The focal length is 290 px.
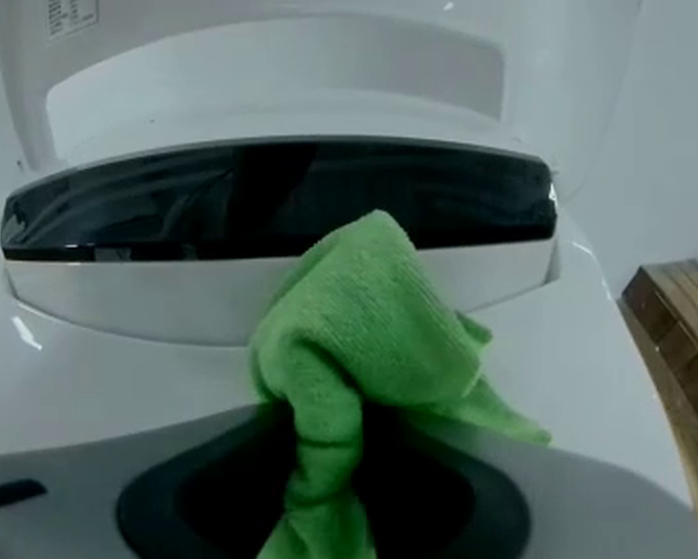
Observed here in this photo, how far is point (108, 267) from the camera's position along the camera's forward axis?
10.0cm

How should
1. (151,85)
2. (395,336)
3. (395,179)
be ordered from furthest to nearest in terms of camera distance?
(151,85)
(395,179)
(395,336)

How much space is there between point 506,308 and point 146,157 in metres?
0.170

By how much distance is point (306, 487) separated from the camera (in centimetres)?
9.1

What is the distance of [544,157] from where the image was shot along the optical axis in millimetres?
143

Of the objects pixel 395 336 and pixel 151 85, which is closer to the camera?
pixel 395 336

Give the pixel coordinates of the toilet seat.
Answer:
[85, 395]

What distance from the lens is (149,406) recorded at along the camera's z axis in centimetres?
10.4

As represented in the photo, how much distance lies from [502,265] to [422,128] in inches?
2.76

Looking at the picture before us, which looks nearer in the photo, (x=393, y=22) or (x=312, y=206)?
(x=312, y=206)

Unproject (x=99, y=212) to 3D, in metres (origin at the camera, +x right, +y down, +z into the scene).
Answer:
(-0.108, -0.028, 0.101)

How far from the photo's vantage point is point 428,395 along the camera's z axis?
9.2cm

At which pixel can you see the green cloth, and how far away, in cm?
(351,338), 8.6 cm

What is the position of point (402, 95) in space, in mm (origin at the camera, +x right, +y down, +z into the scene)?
(33, -106, 152)

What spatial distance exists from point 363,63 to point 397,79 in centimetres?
2.1

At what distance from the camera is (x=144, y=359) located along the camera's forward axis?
10.9cm

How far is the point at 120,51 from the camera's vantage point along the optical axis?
115mm

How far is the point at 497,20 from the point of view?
12.6cm

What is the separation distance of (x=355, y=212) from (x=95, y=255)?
0.111m
